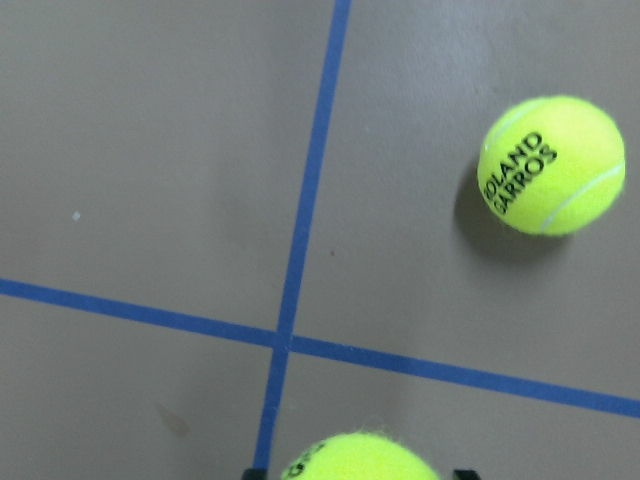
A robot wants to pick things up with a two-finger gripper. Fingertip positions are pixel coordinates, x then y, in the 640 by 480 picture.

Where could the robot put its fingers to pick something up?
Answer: [[497, 104], [589, 235]]

